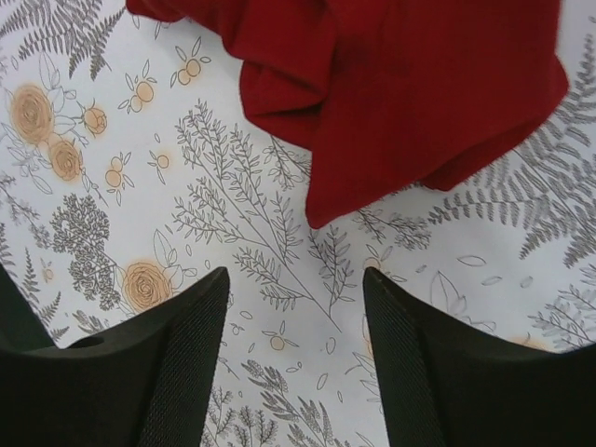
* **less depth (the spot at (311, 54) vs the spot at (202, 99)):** the spot at (311, 54)
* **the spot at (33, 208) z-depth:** 269 millimetres
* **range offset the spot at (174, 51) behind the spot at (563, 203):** 47 millimetres
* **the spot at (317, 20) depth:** 152 millimetres
